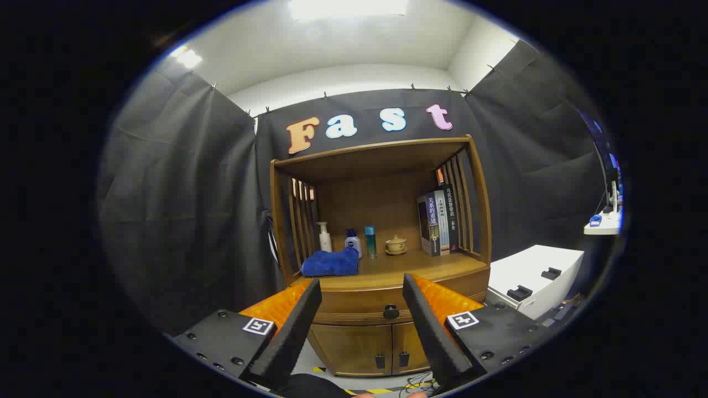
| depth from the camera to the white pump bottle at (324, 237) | 73.6 centimeters. |
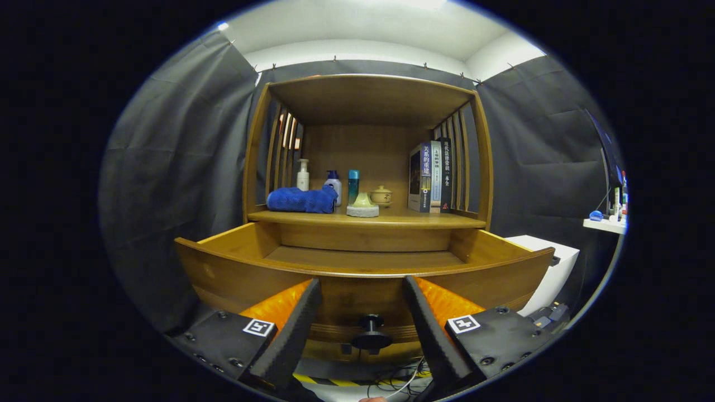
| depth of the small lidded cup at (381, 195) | 65.1 centimeters. |
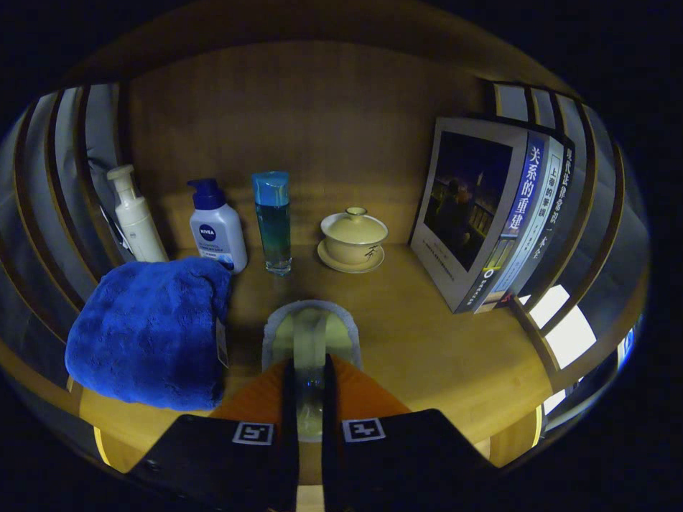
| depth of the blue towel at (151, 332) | 14.2 centimeters. |
